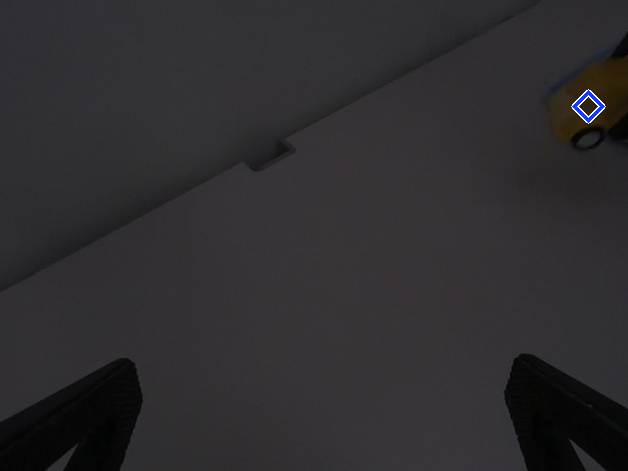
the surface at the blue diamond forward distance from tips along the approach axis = 0.28m
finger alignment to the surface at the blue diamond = right by 0.23m, up by 0.03m
